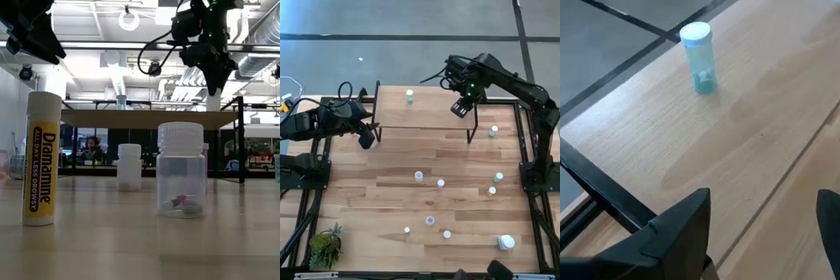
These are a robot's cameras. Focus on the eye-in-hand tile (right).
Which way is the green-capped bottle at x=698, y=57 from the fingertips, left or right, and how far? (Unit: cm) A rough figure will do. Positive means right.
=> -5
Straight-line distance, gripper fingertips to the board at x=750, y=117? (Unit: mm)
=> 162
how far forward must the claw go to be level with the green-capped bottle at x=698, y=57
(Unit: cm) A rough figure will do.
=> 17
